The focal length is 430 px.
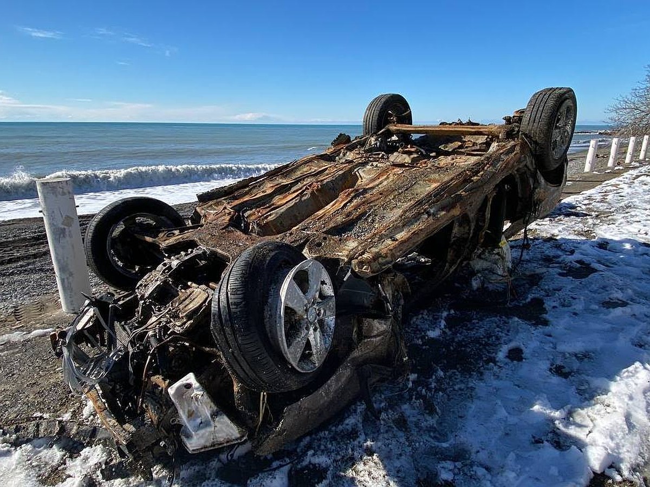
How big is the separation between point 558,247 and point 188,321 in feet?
16.9

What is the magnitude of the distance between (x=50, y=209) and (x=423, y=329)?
367 centimetres

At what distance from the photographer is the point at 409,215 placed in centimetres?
312

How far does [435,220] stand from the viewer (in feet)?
10.2

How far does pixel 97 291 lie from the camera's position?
17.0ft

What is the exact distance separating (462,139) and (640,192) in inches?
231

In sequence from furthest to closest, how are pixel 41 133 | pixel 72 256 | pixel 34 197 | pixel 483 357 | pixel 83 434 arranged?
1. pixel 41 133
2. pixel 34 197
3. pixel 72 256
4. pixel 483 357
5. pixel 83 434

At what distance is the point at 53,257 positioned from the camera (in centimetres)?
421

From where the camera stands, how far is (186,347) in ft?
8.54

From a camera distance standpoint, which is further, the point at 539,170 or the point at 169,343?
the point at 539,170

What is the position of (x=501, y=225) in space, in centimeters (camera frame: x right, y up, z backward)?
(178, 18, -434)

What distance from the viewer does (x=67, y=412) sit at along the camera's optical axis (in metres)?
2.97

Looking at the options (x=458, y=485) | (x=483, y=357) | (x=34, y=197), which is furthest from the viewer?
(x=34, y=197)

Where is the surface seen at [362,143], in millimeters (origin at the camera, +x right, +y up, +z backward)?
(469, 1244, -5359)

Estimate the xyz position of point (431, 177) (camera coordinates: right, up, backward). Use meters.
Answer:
(0.96, 0.59, -3.85)

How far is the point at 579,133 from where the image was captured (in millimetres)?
53844

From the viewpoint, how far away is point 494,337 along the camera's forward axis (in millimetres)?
3756

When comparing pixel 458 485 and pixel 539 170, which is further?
pixel 539 170

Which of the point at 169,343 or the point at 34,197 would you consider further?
the point at 34,197

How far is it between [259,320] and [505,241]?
3.16m

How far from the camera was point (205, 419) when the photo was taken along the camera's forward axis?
2271 millimetres

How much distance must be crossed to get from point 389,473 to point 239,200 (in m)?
2.77

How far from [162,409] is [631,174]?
12465mm
